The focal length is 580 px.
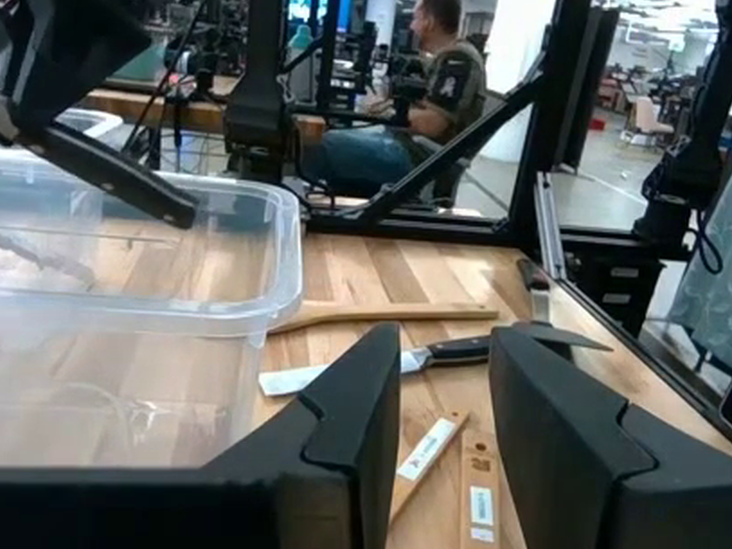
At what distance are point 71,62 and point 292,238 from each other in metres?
0.148

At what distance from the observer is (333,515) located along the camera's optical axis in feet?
0.166

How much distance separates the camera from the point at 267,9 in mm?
653

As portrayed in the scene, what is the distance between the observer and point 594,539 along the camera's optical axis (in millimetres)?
64

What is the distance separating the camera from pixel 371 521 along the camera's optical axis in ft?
0.238

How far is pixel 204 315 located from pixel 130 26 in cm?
19.2

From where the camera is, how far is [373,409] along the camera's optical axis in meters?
0.073

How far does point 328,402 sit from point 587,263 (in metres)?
1.075

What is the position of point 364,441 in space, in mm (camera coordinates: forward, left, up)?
(65, 0, -19)

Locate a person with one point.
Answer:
(430, 85)

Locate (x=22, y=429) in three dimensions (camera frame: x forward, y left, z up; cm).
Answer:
(23.9, 13.6, -6.1)

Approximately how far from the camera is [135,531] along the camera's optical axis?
36 millimetres

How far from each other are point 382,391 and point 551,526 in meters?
0.029

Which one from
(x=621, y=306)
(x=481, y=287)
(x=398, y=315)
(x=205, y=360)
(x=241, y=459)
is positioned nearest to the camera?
(x=241, y=459)

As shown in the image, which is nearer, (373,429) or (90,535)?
(90,535)

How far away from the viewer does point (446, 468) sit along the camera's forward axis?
382mm

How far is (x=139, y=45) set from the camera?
0.316m

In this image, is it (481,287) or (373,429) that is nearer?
(373,429)
